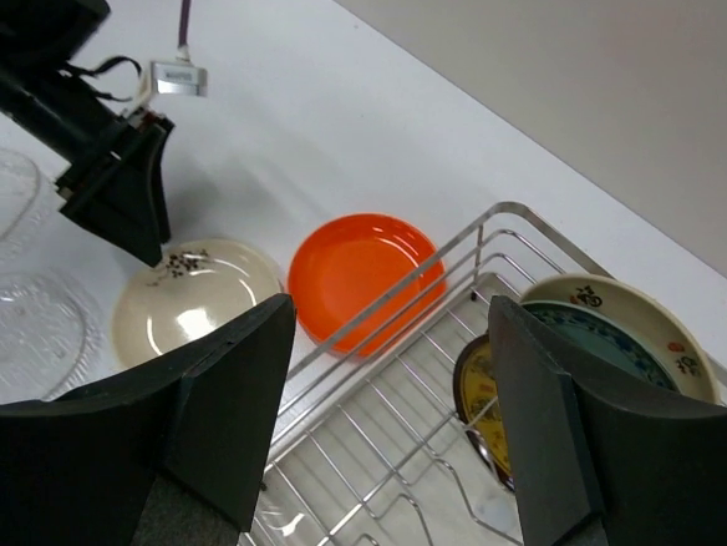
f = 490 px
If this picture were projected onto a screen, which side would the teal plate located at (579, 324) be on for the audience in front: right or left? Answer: right
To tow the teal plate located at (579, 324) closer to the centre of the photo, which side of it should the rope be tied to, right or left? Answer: left
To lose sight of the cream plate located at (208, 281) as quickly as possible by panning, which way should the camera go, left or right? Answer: right
